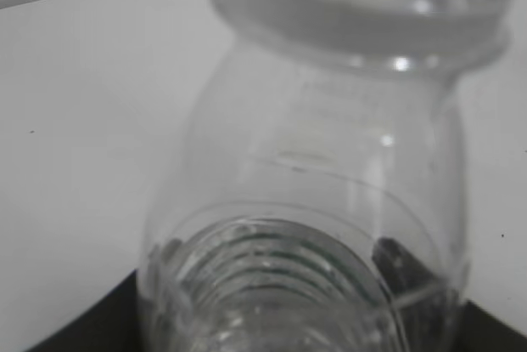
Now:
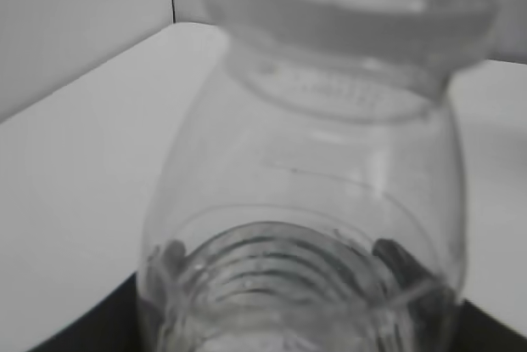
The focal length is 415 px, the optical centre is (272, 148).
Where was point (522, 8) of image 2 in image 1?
out of view
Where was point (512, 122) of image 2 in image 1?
out of view
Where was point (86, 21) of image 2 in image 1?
out of view
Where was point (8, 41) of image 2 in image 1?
out of view
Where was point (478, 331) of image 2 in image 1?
on the gripper
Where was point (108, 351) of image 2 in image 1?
on the gripper
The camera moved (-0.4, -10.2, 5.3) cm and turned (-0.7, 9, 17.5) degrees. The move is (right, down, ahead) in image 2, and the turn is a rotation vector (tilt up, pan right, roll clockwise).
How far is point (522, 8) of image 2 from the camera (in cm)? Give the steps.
Match in image 1: out of view, so can't triangulate
Depth by eye ≈ 52.9 cm
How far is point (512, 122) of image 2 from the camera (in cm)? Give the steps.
Match in image 1: out of view, so can't triangulate
Depth by eye ≈ 43.3 cm
